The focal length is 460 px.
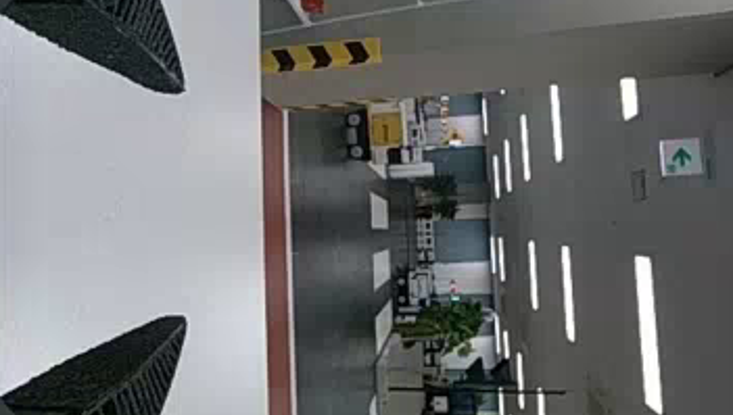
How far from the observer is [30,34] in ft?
0.944

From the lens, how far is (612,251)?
452.8cm

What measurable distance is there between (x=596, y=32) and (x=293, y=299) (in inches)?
96.80

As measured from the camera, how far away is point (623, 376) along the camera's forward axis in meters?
4.417

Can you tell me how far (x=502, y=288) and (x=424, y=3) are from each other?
299.81 inches

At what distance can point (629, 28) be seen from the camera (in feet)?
6.677

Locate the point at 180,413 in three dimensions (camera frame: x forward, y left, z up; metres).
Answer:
(0.432, 0.178, -0.198)

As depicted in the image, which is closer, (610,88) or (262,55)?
(262,55)

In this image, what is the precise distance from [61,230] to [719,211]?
3.381 m

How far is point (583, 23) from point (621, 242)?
2.946 meters

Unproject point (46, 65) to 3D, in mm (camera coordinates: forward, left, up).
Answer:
(299, 214, 95)

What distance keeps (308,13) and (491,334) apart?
8.145 m

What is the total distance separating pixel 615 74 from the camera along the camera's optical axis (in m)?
2.615

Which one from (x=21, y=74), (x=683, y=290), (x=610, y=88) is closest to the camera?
(x=21, y=74)

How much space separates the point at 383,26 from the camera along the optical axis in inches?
86.66

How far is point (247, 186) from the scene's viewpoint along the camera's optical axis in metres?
0.600

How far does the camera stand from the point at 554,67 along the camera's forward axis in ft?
8.139

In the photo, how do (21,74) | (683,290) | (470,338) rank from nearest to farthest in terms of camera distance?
(21,74), (683,290), (470,338)

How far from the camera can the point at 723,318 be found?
2752mm

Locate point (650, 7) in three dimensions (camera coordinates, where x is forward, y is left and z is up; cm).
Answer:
(197.4, -124.9, 88.3)

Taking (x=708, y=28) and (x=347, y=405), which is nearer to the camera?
(x=708, y=28)

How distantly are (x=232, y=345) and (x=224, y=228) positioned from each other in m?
0.141
